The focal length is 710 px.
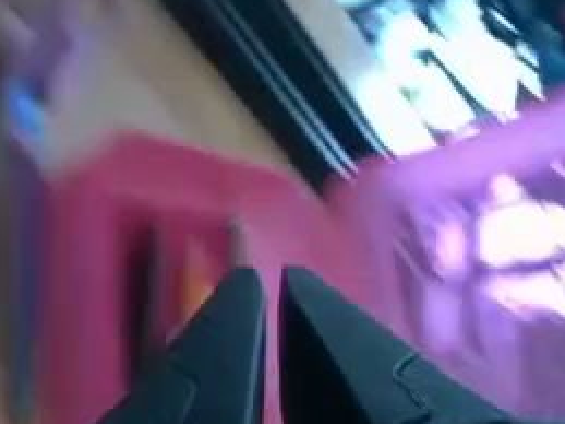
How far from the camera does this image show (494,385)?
27.0cm

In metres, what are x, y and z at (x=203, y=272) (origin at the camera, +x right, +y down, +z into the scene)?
(-0.033, 0.024, 0.292)

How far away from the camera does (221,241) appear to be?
30.6cm

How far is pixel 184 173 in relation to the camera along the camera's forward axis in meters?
0.294

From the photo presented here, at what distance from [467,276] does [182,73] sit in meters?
0.161

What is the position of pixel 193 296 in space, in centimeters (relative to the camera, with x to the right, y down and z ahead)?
(-3.7, 3.3, 28.4)

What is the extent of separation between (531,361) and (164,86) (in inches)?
7.48

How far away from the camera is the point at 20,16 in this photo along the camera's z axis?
25.8cm

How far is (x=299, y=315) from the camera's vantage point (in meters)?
0.087

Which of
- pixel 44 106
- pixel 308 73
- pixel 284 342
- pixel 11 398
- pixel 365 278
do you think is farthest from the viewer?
pixel 308 73

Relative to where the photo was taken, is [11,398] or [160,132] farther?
[160,132]

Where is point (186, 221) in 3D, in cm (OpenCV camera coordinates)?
(-4.1, 0.4, 29.3)

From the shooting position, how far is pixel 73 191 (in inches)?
9.97

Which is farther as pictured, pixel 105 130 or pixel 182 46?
pixel 182 46

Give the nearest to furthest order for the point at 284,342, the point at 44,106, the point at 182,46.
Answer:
the point at 284,342
the point at 44,106
the point at 182,46

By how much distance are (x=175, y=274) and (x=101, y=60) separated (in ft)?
0.316

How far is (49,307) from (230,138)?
15.3 cm

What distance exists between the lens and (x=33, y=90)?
255mm

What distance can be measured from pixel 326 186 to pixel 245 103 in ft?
0.236

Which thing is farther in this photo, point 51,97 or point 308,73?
point 308,73

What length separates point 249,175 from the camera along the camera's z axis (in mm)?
313

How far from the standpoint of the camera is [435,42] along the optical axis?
2.925 m

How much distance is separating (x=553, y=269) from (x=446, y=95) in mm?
2882
